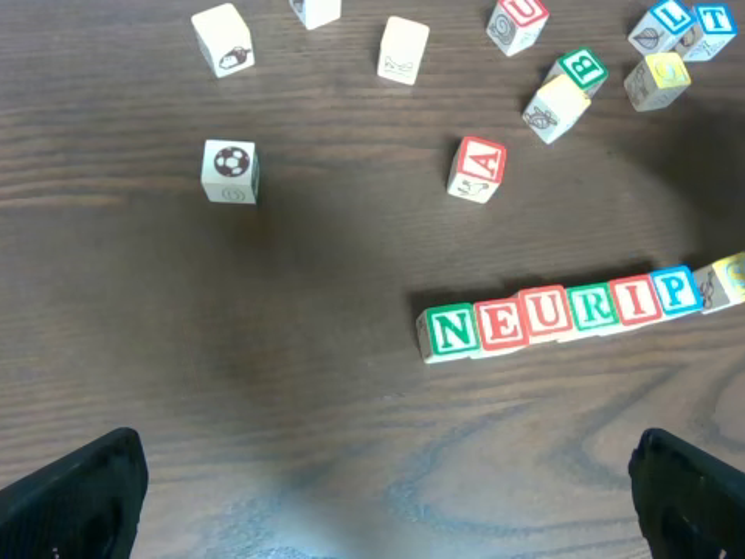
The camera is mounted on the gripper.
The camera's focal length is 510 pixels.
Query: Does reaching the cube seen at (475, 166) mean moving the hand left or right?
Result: Right!
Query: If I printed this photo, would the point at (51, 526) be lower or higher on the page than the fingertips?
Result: The point at (51, 526) is lower in the photo.
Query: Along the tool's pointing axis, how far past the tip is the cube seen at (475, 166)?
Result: Roughly 26 cm ahead of the tips.
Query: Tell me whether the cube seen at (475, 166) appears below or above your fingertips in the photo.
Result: In the photo, the cube seen at (475, 166) is above the fingertips.
